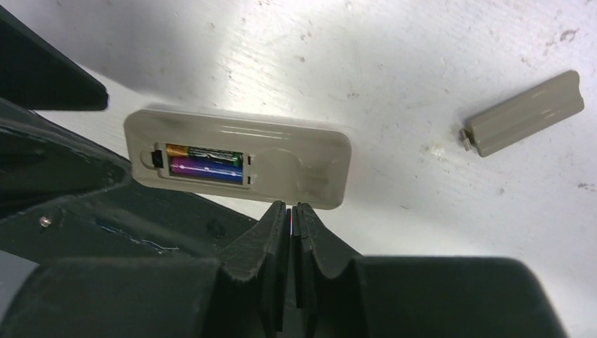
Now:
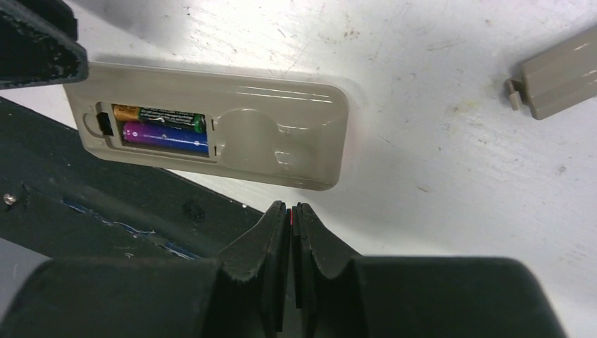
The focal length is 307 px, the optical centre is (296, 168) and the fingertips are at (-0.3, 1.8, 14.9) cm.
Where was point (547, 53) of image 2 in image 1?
[486, 112]
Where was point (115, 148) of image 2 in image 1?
[163, 177]
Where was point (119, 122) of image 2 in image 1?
[169, 157]
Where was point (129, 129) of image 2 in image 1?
[177, 163]
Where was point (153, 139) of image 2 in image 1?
[197, 170]
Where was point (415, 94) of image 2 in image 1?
[398, 137]
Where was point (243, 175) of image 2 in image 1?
[269, 199]
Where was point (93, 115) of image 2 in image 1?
[148, 152]
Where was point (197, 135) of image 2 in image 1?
[234, 168]
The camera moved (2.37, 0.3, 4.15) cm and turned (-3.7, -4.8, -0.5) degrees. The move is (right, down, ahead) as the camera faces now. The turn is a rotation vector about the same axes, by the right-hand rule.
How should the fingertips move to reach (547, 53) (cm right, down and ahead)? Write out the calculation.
Match in image 1: (486, 112)
Lens distortion: small
With the camera's turn undone = (486, 112) rotated by (3.7, 4.8, 0.5) degrees = (527, 89)
Parallax in y = 89 - 53 = 36 px
Pixels from centre = 89 - 168 = -79 px
Depth = (focal length * move down - pixels from centre * move ahead) / parallax = (307 * 0.3 - (-79) * 4.15) / 36 = (92.1 - (-327.85)) / 36 = 419.95 / 36 = 11.7 cm
Right of the camera ≈ 9.7 cm
Down from the camera ≈ -4.5 cm
Offset = (right, down, depth) - fingertips = (9.7, -4.5, 11.7) - (-0.3, 1.8, 14.9) = (10.0, -6.3, -3.2) cm
Would closing now pinch that exact spot? no
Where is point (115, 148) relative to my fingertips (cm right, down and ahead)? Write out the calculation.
Match in image 1: (163, 177)
Lens distortion: small
With the camera's turn undone = (163, 177) rotated by (3.7, 4.8, 0.5) degrees = (193, 156)
Parallax in x = 193 - 115 = 78 px
Pixels from centre = 193 - 296 = -103 px
Depth = (focal length * move right - pixels from centre * move ahead) / parallax = (307 * 2.37 - (-103) * 4.15) / 78 = (727.59 - (-427.45)) / 78 = 1155.04 / 78 = 14.8 cm
Right of the camera = (x - centre x) * depth / focal length = (115 - 296) * 14.8 / 307 = -8.7 cm
Down from the camera = (y - centre y) * depth / focal length = (148 - 168) * 14.8 / 307 = -1.0 cm
Offset = (right, down, depth) - fingertips = (-8.7, -1.0, 14.8) - (-0.3, 1.8, 14.9) = (-8.4, -2.8, -0.1) cm
Would closing now pinch that exact spot? no
